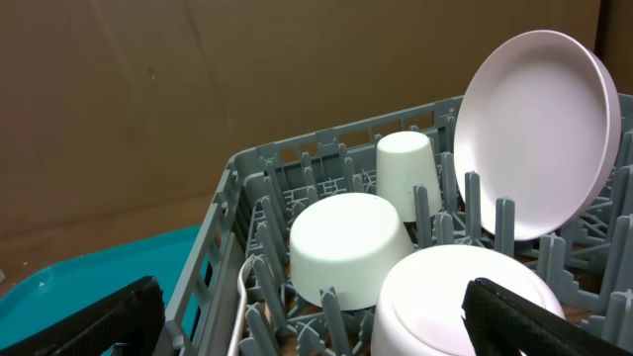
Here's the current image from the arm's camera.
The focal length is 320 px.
Query: Camera-to-pixel x=403, y=83 range? I need it in centimetres. A rough figure will do.
Result: ~57 cm
Query: What distance separates pixel x=251, y=71 from pixel x=403, y=83? I need it in centimetres. A rough figure will do.
Result: ~27 cm
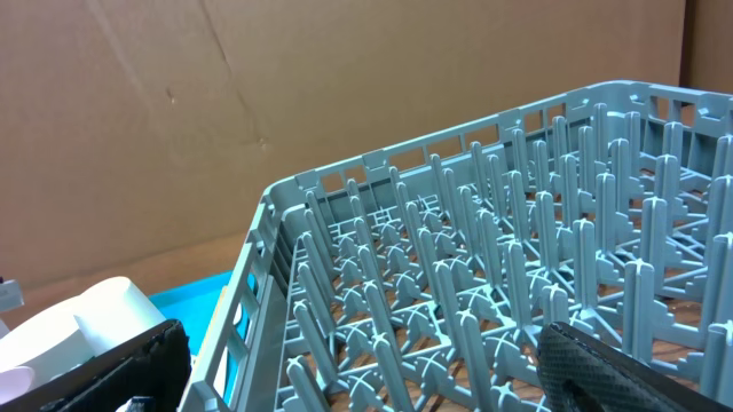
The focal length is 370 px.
Query: Camera-to-pixel x=274, y=105 range? I need it in centimetres. A rough figure will do.
Result: ~56 cm
Query: What distance separates pixel x=317, y=354 from pixel x=274, y=105? I need it in centimetres. A rough figure will do.
Result: ~40 cm
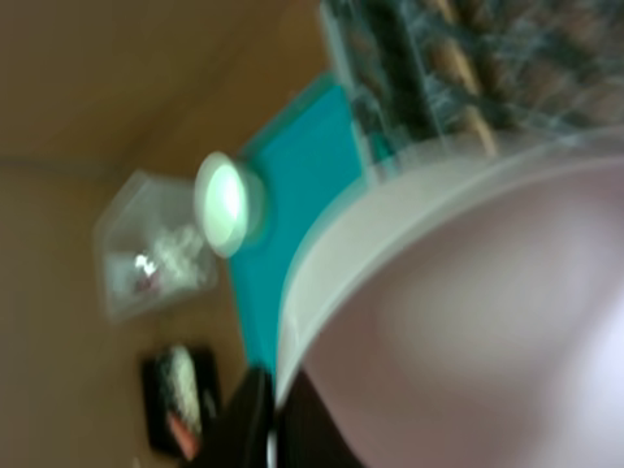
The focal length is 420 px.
Query: Camera-to-pixel x=78, y=255 range? I need it in centimetres. A rough figure will do.
Result: ~102 cm
Query: What distance separates pixel x=147, y=111 from pixel x=622, y=82? I need it in centimetres. A rough figure will do.
Result: ~73 cm
